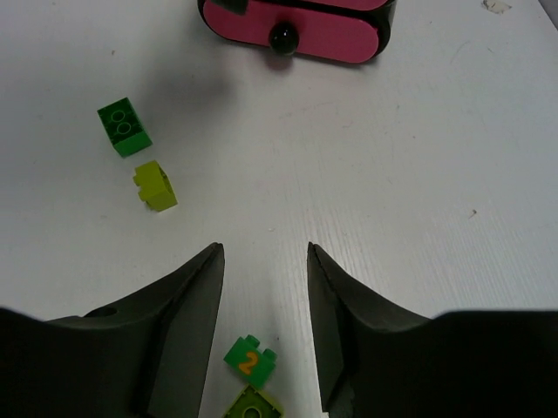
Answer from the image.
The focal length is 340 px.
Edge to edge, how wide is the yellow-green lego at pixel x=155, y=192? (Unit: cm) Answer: About 2.7cm.
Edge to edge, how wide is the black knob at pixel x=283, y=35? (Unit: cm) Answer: About 2.9cm.
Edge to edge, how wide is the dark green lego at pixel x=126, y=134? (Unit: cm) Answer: About 3.1cm.
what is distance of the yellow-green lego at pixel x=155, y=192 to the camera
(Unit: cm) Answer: About 28.2cm.
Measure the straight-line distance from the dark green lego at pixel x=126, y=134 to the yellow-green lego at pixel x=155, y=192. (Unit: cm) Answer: About 7.6cm.
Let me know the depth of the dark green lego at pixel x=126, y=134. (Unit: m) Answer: About 0.315m.
